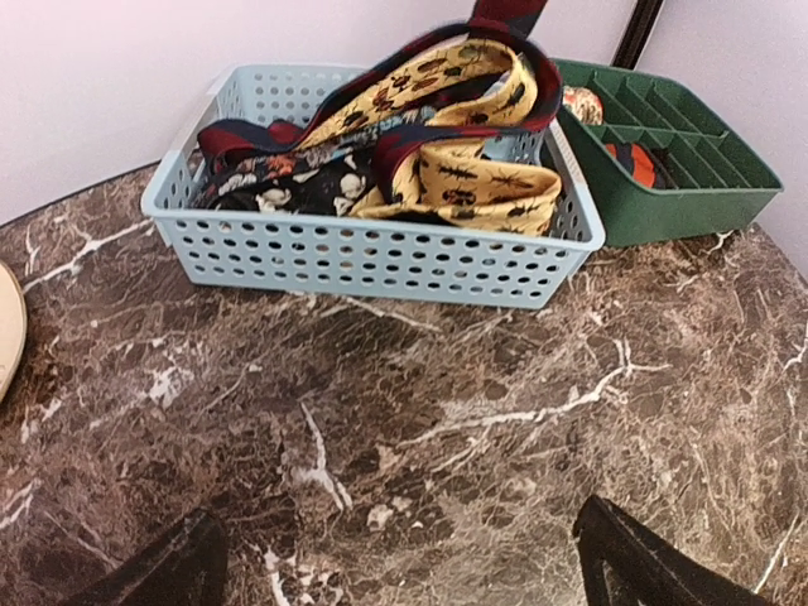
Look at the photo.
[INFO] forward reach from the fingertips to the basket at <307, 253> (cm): 19.2
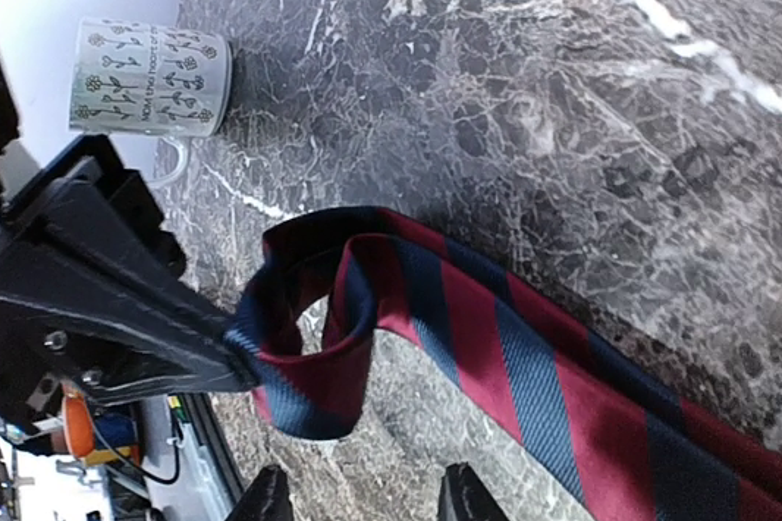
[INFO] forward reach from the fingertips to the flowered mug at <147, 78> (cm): 27.1
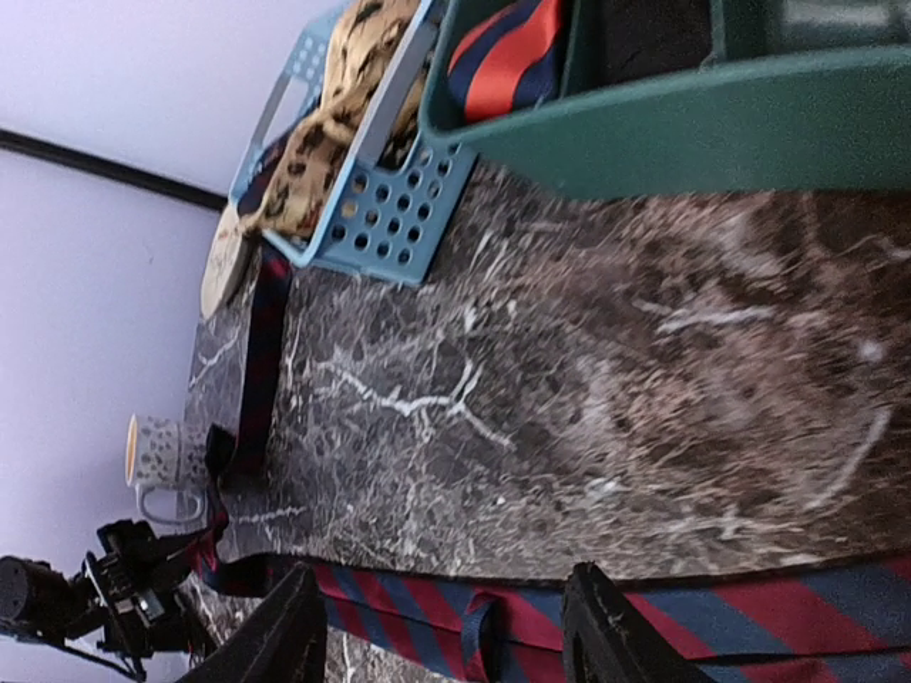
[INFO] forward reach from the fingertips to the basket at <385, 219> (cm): 21.0
